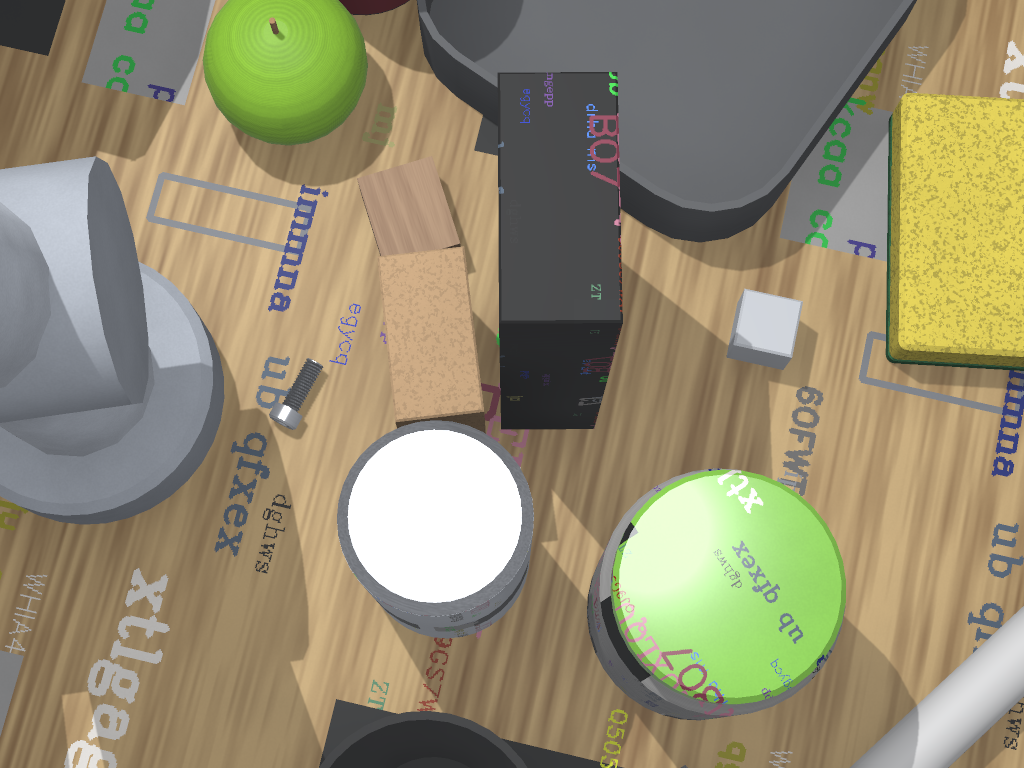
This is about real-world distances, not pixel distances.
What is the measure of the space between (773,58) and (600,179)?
0.23 metres

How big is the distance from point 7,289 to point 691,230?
0.32m

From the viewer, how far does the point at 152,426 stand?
2.137 ft

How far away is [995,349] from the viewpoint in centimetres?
66.8

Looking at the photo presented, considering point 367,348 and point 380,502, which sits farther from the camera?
point 367,348

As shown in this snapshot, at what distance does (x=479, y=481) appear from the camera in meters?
0.56

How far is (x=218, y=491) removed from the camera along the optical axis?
0.68 m

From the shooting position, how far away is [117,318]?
53.1cm

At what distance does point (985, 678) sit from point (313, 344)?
29.9 centimetres

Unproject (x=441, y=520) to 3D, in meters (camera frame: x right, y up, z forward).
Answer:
(-0.023, -0.045, 0.556)

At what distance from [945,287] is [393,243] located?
8.80 inches

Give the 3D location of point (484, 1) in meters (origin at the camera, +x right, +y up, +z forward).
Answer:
(-0.012, 0.166, 0.724)

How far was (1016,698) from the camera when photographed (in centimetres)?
64.4

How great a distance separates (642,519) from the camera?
0.56 m

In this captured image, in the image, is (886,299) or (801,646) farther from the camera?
(886,299)

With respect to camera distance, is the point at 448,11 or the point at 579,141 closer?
the point at 579,141

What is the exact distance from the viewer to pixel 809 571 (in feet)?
1.82
